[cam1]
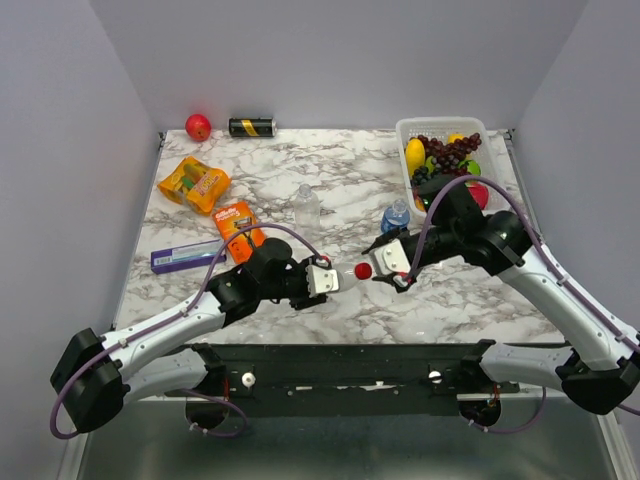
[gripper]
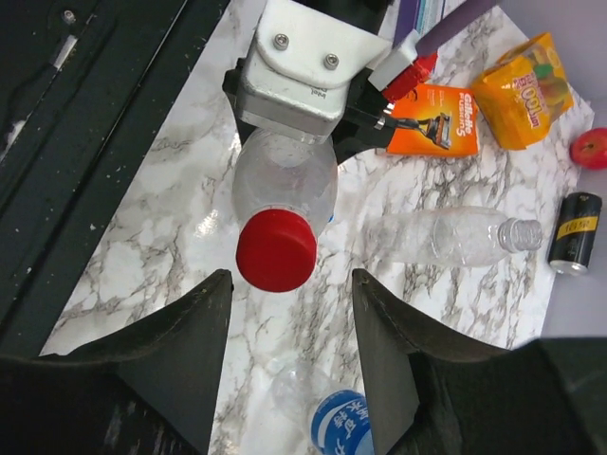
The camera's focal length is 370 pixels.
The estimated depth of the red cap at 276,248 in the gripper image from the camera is 13.8 cm.
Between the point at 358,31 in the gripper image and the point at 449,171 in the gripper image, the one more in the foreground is the point at 358,31 in the gripper image.
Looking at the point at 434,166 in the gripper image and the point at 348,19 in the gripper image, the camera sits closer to the point at 348,19 in the gripper image.
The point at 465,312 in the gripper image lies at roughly 57.8 cm from the camera.
